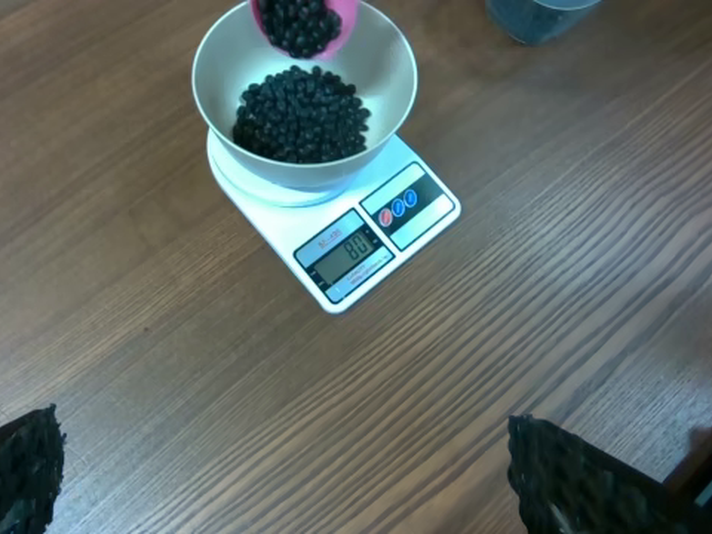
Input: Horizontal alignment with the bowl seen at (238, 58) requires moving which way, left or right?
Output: Left.
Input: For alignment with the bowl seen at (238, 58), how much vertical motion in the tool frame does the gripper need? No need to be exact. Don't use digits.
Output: Five centimetres up.
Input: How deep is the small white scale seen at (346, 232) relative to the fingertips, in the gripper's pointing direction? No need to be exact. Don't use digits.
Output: Thirty centimetres.
